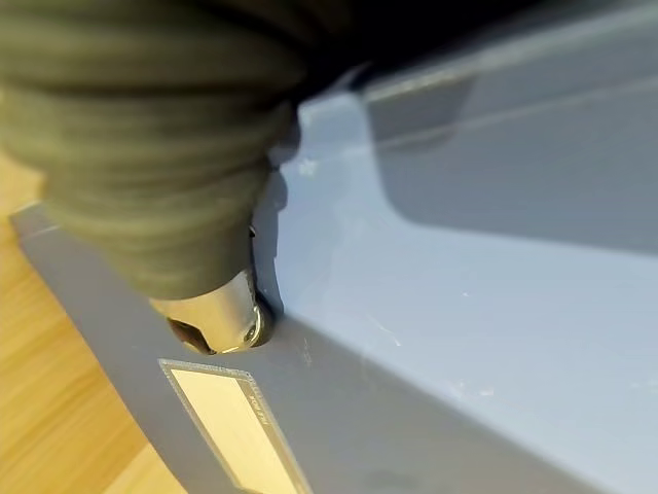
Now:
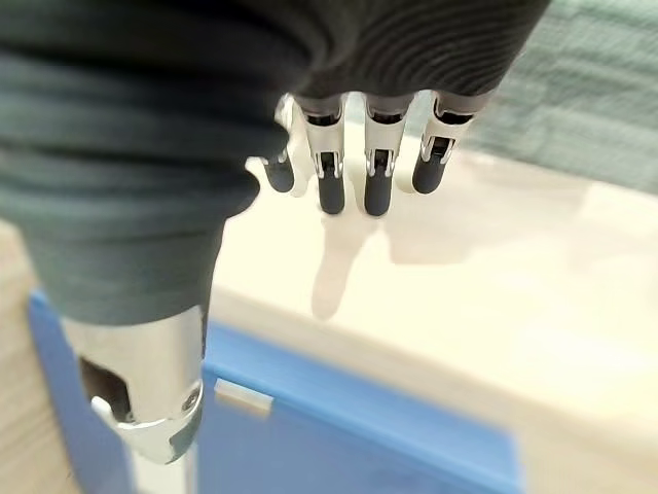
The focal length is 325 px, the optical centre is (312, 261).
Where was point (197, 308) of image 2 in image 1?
on the gripper
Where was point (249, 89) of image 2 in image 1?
on the gripper
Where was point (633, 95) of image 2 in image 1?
out of view
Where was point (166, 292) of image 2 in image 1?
on the gripper
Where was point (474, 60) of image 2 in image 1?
on the gripper
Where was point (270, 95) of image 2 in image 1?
on the gripper
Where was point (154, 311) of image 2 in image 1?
on the gripper
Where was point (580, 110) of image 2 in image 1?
out of view
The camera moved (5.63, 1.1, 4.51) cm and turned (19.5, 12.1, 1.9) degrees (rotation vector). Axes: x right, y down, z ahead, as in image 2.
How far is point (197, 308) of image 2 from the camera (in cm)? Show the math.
Match in image 1: it moves with the camera, so can't triangulate
Depth by eye ≈ 7.1 cm
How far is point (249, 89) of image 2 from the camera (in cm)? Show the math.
Match in image 1: it moves with the camera, so can't triangulate
Depth by eye ≈ 5.5 cm
